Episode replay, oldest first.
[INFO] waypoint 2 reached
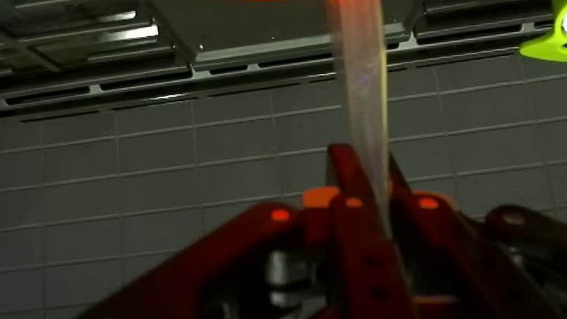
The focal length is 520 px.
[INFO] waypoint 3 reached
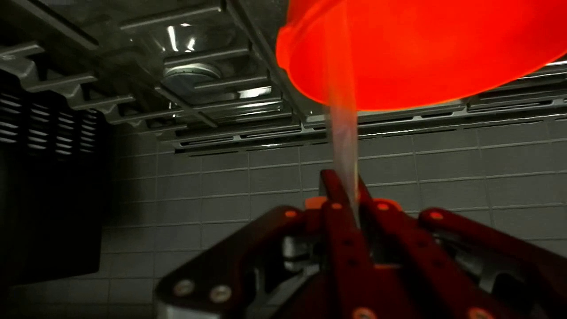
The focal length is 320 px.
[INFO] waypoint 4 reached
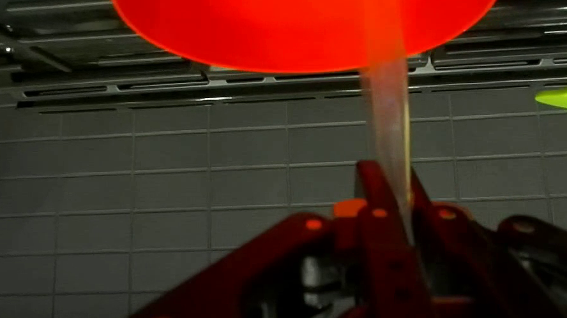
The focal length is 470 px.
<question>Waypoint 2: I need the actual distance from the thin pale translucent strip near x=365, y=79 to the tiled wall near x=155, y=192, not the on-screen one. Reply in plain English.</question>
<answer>The thin pale translucent strip near x=365, y=79 and the tiled wall near x=155, y=192 sit about 0.509m from each other.</answer>
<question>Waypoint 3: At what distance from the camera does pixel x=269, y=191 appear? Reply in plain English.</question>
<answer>From the lens, pixel x=269, y=191 is about 0.591m away.</answer>
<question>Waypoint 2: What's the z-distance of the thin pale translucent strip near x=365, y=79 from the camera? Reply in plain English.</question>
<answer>The thin pale translucent strip near x=365, y=79 appears at a camera distance of 0.147m.</answer>
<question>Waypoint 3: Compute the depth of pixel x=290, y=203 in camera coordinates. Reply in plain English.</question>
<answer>Relative to the camera, pixel x=290, y=203 sits at a depth of 0.577m.</answer>
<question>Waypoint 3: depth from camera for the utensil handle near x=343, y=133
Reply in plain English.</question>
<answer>The image puts the utensil handle near x=343, y=133 at a depth of 0.151m.</answer>
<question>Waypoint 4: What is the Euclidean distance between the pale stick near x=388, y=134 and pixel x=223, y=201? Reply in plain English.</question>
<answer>As the crow flies, the pale stick near x=388, y=134 to pixel x=223, y=201 is 0.437m.</answer>
